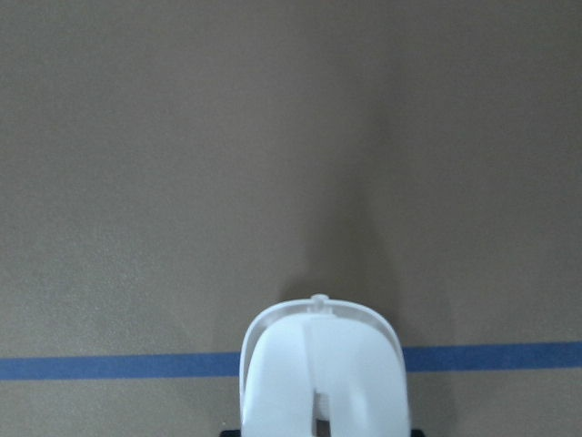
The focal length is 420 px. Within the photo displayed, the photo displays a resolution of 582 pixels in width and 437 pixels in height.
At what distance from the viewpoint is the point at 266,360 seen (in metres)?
0.14

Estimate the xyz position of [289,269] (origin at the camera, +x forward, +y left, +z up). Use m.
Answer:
(0.154, 0.000, -0.018)

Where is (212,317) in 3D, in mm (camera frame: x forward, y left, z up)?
(161, 30, -37)

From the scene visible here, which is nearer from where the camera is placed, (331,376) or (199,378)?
(331,376)

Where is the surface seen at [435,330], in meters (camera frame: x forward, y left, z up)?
(0.152, -0.052, -0.040)

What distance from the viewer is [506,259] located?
0.14m

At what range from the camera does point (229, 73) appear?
141 mm

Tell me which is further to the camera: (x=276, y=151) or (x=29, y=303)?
(x=29, y=303)

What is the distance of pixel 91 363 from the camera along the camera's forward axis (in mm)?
171

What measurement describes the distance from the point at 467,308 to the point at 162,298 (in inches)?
4.44

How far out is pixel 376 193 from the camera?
0.14m

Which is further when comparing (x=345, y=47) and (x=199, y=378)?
(x=199, y=378)

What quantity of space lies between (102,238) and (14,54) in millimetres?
72

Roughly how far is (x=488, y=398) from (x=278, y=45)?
5.76 inches

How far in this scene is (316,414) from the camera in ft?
0.43

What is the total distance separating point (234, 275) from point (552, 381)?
122 millimetres

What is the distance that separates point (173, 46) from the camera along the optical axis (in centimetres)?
14.2

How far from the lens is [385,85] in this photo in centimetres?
13.6

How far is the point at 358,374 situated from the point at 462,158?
78 mm

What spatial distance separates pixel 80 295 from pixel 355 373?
0.362 ft

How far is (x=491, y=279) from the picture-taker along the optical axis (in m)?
0.15
